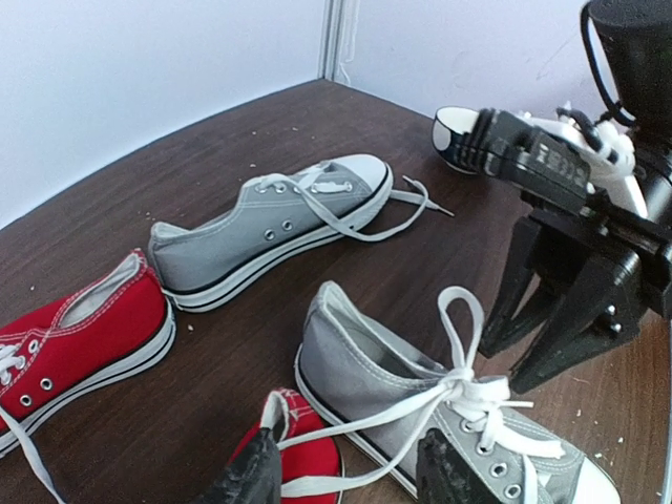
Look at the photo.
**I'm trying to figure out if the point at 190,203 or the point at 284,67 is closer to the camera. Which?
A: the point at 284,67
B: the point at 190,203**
B

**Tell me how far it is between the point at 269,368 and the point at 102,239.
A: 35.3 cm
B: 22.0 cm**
B

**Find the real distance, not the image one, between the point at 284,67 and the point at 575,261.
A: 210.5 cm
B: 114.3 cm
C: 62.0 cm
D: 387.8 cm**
C

